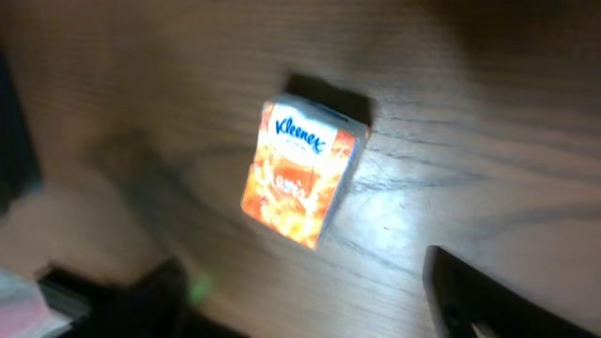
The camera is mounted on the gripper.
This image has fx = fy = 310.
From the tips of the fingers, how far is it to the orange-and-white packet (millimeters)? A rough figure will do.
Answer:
74
